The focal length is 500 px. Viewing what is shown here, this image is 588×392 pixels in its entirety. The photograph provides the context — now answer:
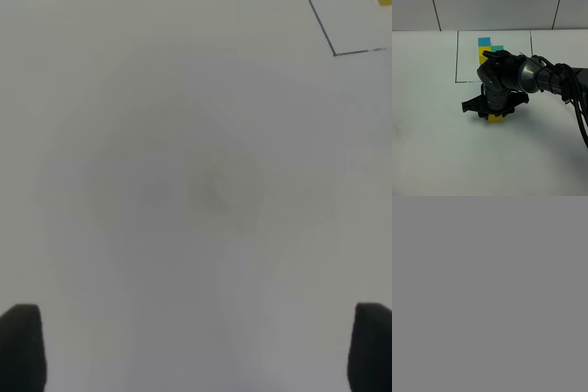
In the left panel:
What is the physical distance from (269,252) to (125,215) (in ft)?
0.400

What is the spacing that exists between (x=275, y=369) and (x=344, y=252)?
106 mm

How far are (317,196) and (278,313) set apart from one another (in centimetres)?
10.9

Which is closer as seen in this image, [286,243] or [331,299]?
[331,299]

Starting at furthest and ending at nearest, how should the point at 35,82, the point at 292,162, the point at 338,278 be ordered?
the point at 35,82, the point at 292,162, the point at 338,278

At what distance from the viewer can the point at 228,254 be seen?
38.9cm

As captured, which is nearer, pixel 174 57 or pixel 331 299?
pixel 331 299

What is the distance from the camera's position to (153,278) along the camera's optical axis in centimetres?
38.0

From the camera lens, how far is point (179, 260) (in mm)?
388

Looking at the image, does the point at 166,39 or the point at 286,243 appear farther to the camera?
the point at 166,39

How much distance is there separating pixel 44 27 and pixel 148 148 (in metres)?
0.218

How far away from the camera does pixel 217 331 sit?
35.5cm

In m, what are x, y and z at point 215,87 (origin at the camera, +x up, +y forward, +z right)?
(0.108, 0.493, 0.020)

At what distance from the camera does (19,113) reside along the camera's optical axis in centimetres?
48.4

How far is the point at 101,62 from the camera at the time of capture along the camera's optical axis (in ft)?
1.707

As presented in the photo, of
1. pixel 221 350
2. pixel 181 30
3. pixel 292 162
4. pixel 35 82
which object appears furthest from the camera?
pixel 181 30

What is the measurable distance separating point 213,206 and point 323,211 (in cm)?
8.9

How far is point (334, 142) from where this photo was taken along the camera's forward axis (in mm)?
447

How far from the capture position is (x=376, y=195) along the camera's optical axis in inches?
16.30

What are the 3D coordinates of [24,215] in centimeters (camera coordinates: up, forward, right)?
(-1.6, 41.7, -14.5)

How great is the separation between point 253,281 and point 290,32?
29.1cm

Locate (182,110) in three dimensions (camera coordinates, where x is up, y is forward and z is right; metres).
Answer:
(0.082, 0.477, -0.013)

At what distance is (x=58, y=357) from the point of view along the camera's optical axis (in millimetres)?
349
